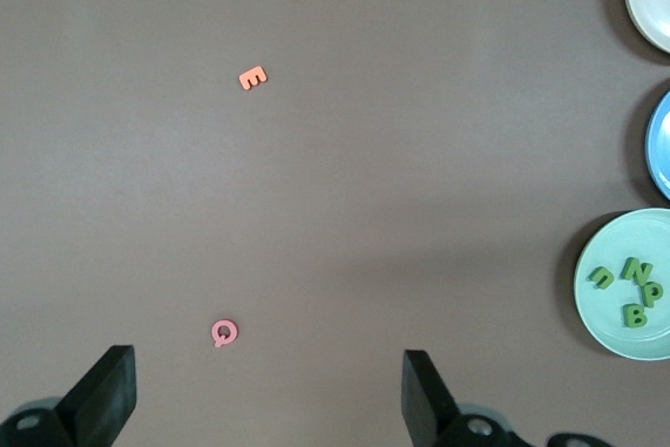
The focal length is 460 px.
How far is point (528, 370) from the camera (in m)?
0.609
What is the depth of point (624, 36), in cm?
58.8
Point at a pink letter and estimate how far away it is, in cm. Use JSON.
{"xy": [225, 331], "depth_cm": 60.2}
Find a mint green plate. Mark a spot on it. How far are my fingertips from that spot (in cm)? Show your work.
Where the fingertips would meet: at (269, 371), depth ≈ 16.4 cm
Mint green plate: at (606, 318), depth ≈ 59.8 cm
Forward = object depth - fingertip depth = 59.8 - 16.4 = 43.4 cm
Right of the fingertips ≈ 41.9 cm
Down from the fingertips ≈ 9.6 cm
Total distance = sqrt(forward^2 + right^2 + down^2) = sqrt(43.4^2 + 41.9^2 + 9.6^2) = 61.1 cm
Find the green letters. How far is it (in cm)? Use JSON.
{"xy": [628, 269], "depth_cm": 59.0}
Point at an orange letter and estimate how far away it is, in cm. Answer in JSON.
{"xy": [254, 78], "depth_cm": 58.3}
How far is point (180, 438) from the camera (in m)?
0.613
